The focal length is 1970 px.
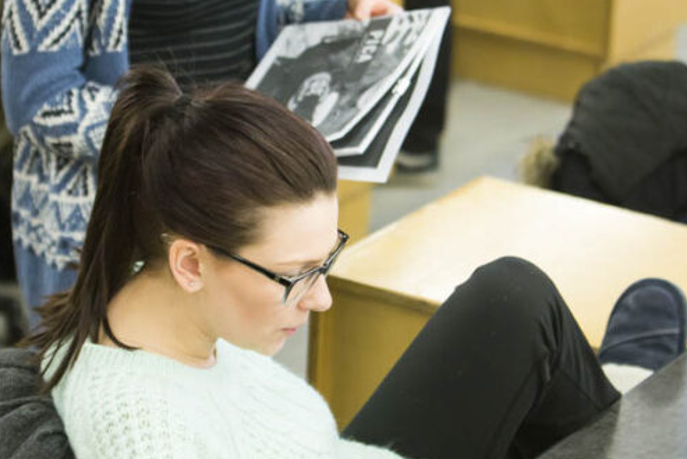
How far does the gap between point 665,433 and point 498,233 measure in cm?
63

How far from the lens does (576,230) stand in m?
2.76

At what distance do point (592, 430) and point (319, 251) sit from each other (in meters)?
0.52

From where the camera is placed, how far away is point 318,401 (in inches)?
79.6

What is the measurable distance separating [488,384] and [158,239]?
0.52 metres

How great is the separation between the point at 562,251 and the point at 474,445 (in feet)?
1.88

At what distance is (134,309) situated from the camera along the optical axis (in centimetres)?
183

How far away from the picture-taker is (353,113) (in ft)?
7.76

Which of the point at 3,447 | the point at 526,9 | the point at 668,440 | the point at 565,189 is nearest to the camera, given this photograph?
the point at 3,447

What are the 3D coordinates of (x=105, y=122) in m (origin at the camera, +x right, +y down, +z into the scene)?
(-0.28, -0.13, 2.35)

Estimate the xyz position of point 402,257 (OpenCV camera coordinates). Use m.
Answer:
(0.08, 0.04, 2.65)

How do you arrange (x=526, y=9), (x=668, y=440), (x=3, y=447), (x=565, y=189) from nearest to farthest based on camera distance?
(x=3, y=447), (x=668, y=440), (x=565, y=189), (x=526, y=9)

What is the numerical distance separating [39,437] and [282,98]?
75 centimetres

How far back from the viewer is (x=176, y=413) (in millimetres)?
1749

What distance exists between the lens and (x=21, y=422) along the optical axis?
1825 mm

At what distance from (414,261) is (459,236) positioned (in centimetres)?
11

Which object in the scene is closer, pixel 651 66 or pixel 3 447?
pixel 3 447

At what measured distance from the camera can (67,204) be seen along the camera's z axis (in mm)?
2447

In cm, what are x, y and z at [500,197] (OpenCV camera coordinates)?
(23, -5, 285)

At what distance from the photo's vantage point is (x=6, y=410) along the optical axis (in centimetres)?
184

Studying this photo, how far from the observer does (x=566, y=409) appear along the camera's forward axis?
2.23 metres

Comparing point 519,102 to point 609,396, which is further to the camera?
point 519,102

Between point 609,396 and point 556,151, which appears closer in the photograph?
point 609,396
